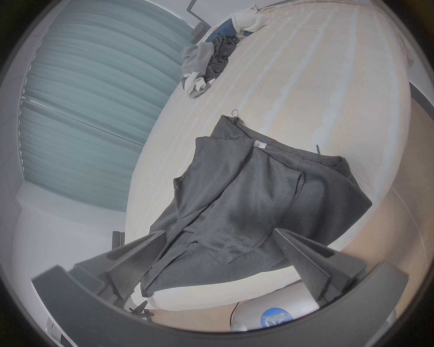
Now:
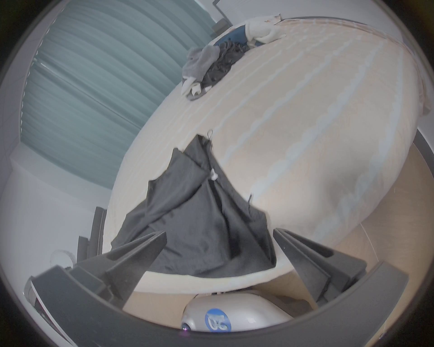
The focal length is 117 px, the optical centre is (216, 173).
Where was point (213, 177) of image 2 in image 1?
[261, 146]
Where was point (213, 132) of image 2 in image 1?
[238, 110]
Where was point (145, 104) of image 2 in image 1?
[143, 121]
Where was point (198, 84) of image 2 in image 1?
[201, 78]
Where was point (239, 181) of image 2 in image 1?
[296, 139]
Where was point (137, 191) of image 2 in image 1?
[157, 199]
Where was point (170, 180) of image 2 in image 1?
[201, 170]
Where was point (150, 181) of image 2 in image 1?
[175, 180]
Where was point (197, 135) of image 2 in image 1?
[223, 116]
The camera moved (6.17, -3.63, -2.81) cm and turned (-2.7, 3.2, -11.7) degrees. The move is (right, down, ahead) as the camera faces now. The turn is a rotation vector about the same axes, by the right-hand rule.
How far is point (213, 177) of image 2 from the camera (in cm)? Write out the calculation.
In image 1: (261, 146)
Lens distortion: small
Corrected for the turn = (261, 146) rotated by (2.7, -3.2, 11.7) degrees = (259, 150)
Disparity in x = 259 - 213 = 46 px
Pixels from centre = 259 - 216 = 43 px
Depth = (focal length × move right - pixels from centre × move ahead) / disparity = (117 × 6.17 - 43 × (-2.81)) / 46 = (721.89 - (-120.83)) / 46 = 842.72 / 46 = 18.3 cm
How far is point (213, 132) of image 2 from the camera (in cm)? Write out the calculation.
In image 1: (238, 110)
Lens distortion: too large to triangulate
Depth by eye ≈ 22.8 cm
